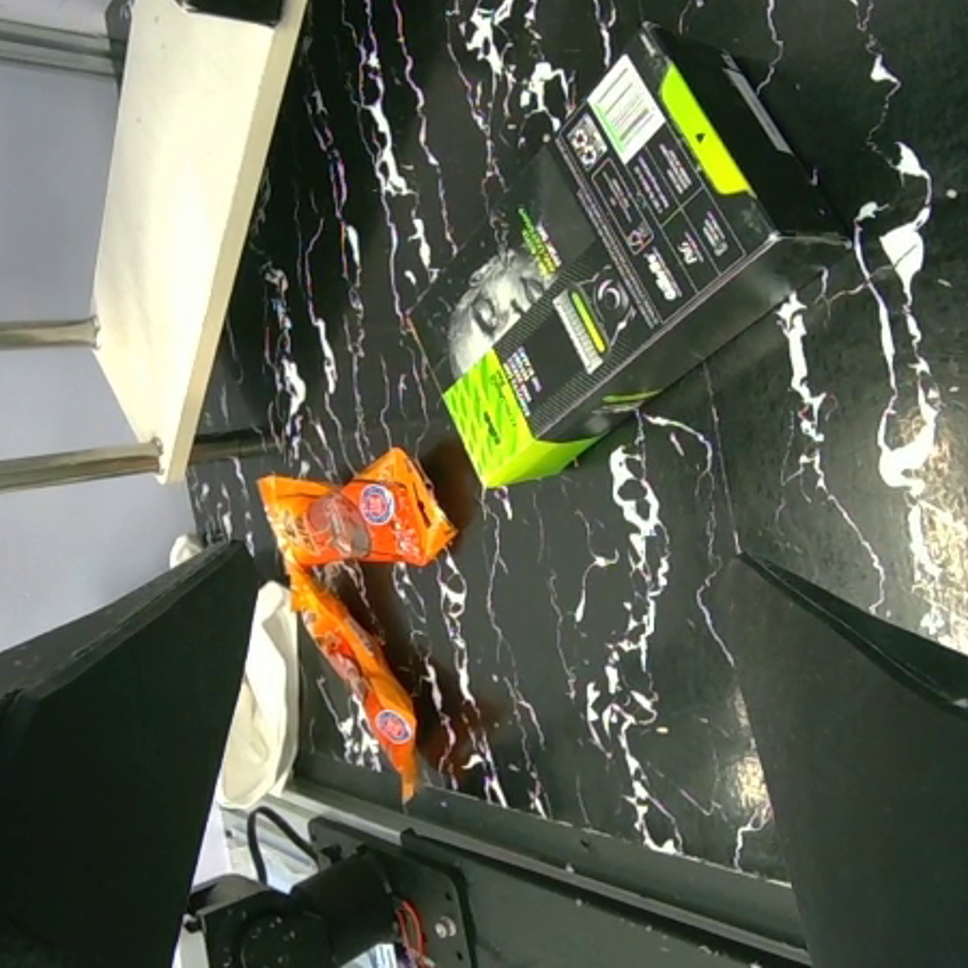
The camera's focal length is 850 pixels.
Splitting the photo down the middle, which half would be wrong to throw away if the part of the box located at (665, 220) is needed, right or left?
right
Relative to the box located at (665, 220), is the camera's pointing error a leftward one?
yes
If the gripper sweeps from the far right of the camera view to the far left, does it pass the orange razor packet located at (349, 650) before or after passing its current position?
after
